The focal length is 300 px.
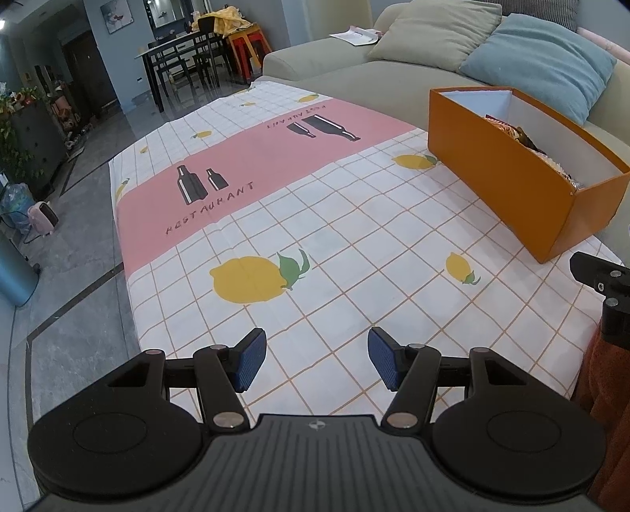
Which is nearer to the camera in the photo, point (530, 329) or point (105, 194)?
point (530, 329)

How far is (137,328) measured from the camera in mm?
332

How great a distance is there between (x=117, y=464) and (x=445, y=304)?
305 millimetres

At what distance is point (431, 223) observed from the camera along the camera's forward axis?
0.366 m

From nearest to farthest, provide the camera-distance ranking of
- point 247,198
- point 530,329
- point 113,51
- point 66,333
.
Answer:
point 530,329, point 247,198, point 66,333, point 113,51

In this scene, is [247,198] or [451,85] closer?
[247,198]

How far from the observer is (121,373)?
7.2 centimetres

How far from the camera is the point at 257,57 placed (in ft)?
7.872

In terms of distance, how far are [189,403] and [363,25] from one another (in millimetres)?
3090

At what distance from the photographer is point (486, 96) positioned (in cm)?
42.4

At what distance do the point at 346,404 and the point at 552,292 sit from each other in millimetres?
270

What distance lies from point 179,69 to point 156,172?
427.6cm

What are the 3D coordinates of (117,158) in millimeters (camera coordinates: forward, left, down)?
(789, 659, -331)

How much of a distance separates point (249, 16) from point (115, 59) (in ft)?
8.338

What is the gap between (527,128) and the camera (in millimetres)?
425

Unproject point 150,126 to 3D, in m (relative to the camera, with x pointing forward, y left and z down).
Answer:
(2.413, 1.631, -1.299)

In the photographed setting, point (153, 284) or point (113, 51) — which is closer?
point (153, 284)

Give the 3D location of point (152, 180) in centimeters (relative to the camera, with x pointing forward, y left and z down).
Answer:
(58.5, 37.0, -17.3)

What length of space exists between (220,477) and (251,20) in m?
3.424

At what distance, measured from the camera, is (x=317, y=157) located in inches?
20.39

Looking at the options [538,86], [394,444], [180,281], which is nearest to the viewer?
[394,444]

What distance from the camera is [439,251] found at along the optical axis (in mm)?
335

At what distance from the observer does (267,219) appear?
1.384ft
